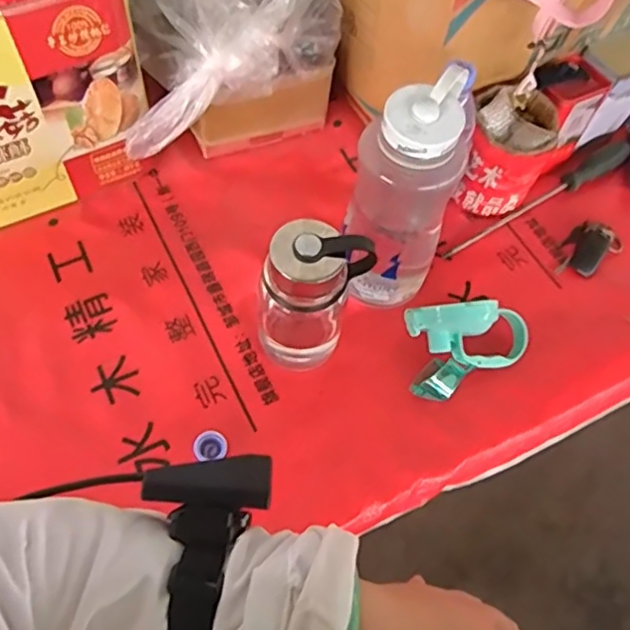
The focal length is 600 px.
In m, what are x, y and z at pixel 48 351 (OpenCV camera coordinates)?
(-0.291, 0.040, 0.642)

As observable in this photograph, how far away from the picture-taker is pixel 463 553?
130.8cm

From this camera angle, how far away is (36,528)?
30.0 cm

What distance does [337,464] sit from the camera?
601mm

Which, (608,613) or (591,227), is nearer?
(591,227)

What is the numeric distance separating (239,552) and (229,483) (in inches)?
1.43

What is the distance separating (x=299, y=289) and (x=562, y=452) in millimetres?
1183

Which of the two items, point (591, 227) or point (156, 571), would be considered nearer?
point (156, 571)

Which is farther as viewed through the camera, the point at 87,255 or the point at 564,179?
the point at 564,179

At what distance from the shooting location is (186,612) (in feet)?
0.987

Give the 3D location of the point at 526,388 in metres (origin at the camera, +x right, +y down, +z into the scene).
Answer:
(0.220, 0.077, 0.645)

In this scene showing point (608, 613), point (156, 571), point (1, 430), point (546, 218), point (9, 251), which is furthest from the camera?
point (608, 613)

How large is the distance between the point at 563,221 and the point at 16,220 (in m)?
0.675

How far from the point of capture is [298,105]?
0.760 metres

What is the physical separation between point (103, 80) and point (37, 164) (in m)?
0.127

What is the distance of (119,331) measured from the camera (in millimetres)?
659

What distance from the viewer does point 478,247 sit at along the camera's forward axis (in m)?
0.746

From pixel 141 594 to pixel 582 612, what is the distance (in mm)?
1351

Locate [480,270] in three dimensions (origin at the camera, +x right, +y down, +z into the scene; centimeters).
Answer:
(19.5, -5.4, 73.3)

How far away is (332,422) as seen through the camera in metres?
0.625

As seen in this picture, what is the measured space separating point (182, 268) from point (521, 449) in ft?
1.375

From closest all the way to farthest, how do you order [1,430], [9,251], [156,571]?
[156,571]
[1,430]
[9,251]

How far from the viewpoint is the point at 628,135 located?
32.85 inches
